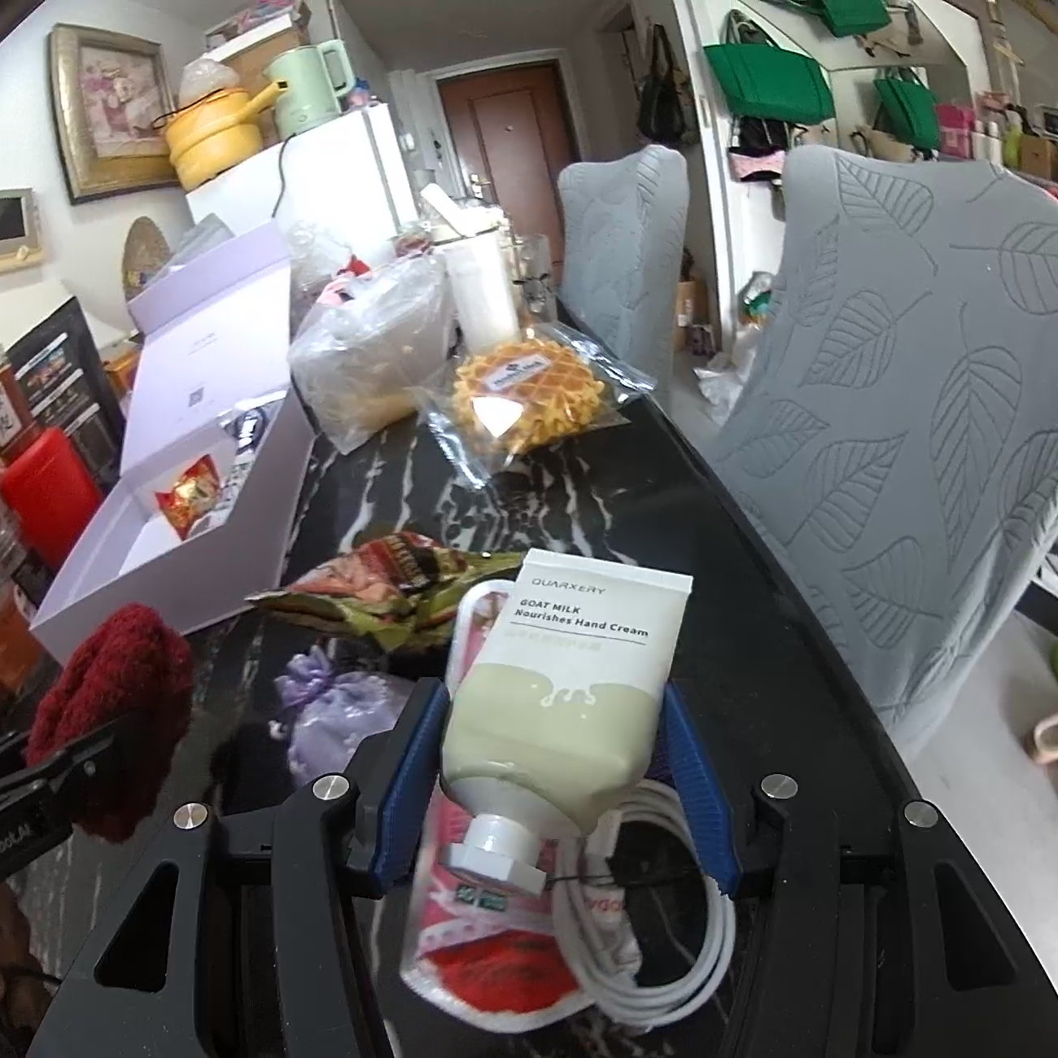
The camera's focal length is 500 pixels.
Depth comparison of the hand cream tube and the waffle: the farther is the waffle.
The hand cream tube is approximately 46 mm in width.
